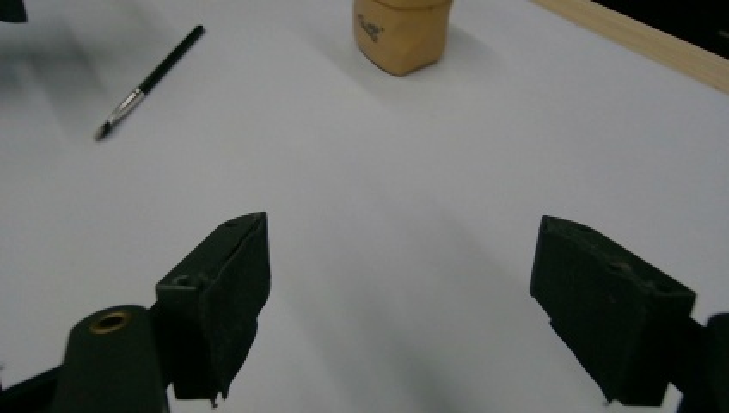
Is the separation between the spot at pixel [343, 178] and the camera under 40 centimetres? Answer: Yes
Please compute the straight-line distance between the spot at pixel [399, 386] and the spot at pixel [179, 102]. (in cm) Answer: 26.9 centimetres
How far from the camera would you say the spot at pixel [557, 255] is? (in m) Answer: 0.087 metres
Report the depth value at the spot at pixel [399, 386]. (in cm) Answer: 18.2 centimetres
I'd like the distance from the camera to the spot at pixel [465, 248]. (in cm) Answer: 22.4 centimetres
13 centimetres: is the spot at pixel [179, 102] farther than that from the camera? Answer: Yes
